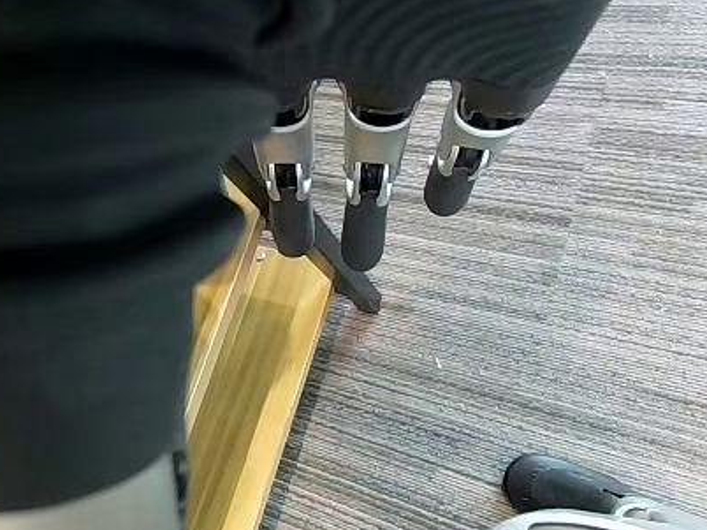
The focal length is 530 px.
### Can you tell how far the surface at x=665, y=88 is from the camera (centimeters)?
58.3 centimeters

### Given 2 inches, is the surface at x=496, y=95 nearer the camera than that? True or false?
False

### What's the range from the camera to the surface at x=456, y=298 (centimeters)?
58.6 centimeters

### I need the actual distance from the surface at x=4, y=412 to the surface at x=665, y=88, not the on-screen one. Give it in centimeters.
67.9 centimeters

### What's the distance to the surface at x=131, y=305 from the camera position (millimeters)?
49 millimeters

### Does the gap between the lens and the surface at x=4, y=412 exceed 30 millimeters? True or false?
True

